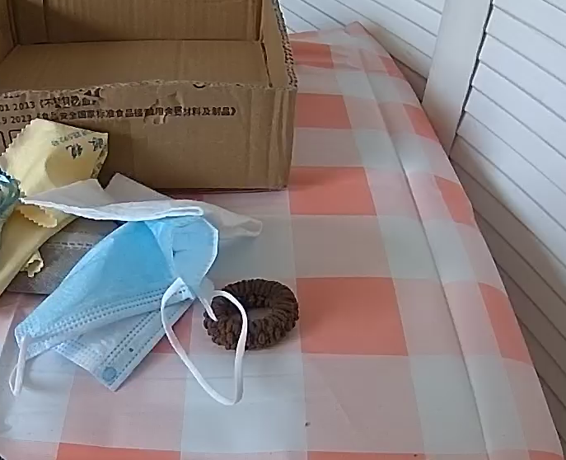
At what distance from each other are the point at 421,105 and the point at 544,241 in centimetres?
16.8

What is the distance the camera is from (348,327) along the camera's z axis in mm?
322

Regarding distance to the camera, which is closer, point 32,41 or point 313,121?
point 313,121

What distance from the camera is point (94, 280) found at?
0.973 feet

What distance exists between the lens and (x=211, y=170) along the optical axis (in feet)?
1.278

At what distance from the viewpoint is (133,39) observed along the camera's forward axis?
57.1 centimetres

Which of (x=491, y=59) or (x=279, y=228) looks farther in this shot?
(x=491, y=59)

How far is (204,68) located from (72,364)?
31.9cm

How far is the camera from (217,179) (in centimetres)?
39.4

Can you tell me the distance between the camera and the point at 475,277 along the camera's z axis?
1.193 feet

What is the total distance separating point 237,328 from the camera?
300mm

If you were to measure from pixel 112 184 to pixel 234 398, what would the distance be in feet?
0.531

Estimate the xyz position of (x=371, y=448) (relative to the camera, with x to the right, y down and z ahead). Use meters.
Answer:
(0.042, 0.098, 0.265)

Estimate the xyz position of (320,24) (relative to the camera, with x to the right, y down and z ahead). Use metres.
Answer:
(0.053, -0.266, 0.765)

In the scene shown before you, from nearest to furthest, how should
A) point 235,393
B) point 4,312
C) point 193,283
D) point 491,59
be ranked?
point 193,283 → point 235,393 → point 4,312 → point 491,59

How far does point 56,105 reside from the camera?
0.345m

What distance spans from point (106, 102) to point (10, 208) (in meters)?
0.084

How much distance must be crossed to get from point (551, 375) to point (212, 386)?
0.336 metres

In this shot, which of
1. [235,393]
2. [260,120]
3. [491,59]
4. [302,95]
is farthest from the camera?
[302,95]

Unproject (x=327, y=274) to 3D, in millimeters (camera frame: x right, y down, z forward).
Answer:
(26, 25, 353)

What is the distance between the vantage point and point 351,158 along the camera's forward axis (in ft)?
1.478

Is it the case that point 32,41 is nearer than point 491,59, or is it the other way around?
point 491,59

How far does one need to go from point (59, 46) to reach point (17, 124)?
24.2 cm
